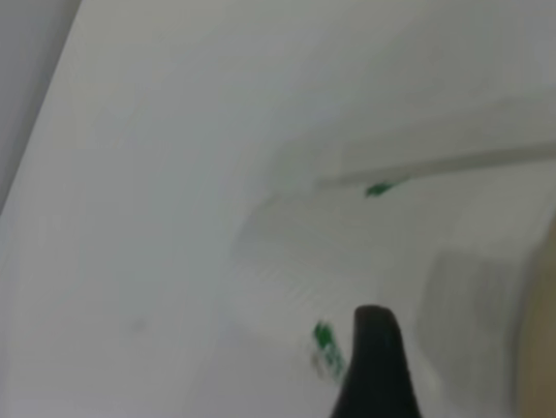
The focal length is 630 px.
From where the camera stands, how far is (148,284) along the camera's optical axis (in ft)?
1.226

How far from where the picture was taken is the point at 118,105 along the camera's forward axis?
1.201 ft

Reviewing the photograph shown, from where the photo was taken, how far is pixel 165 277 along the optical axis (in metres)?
0.362

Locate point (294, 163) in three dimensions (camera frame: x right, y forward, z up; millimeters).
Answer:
(7, 285, 20)

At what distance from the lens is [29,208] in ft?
1.497

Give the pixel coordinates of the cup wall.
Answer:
(367, 260)

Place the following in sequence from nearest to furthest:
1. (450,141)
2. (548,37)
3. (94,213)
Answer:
(548,37) < (450,141) < (94,213)

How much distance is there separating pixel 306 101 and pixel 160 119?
10.1cm

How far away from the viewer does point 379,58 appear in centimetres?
24.8

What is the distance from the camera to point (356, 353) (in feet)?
0.337

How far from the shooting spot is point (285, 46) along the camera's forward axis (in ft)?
0.915

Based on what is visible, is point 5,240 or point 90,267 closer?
point 90,267

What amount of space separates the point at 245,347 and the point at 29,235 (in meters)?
0.219

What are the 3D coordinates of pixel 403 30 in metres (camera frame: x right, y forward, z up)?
(0.048, 0.240, 0.068)

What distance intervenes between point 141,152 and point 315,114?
0.127 meters

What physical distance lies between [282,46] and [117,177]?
148 mm

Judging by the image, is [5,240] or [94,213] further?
[5,240]

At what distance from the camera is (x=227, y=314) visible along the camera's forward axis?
32.9 cm
